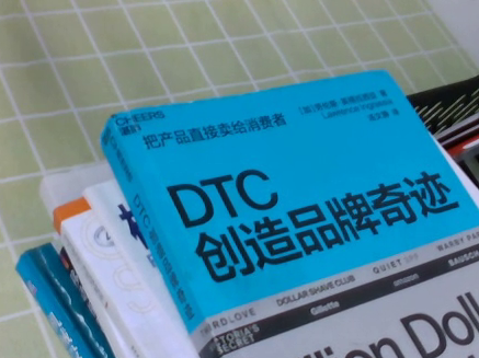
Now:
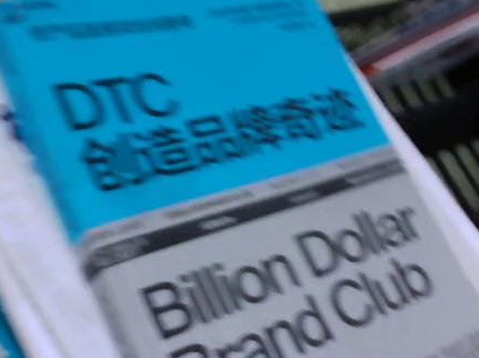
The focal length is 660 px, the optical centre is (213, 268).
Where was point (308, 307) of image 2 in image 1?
out of view
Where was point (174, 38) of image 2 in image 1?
[276, 136]
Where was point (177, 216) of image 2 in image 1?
[286, 303]
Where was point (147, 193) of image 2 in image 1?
[258, 281]
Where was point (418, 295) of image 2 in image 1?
out of view
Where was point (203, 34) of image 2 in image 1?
[301, 130]
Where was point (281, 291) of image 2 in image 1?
out of view
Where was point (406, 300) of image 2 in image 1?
out of view
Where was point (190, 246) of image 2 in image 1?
[300, 332]
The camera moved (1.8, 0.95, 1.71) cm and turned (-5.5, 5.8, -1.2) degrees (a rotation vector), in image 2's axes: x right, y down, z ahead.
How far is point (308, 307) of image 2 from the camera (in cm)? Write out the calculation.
Same point in image 1: out of view, so can't triangulate
Estimated depth ~ 28.4 cm
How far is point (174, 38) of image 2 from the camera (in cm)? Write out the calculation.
Same point in image 1: (276, 136)
Lens distortion: small
Without the rotation = (276, 136) rotated by (5.5, -5.8, 1.2) degrees = (213, 70)
Parallax in x = 213 - 174 = 39 px
Pixels from centre = 213 - 213 = 0 px
Depth = (focal length * move right - pixels from centre * move ahead) / parallax = (660 * 1.8 - 0 * 1.71) / 39 = (1188 - 0) / 39 = 1188 / 39 = 30.5 cm
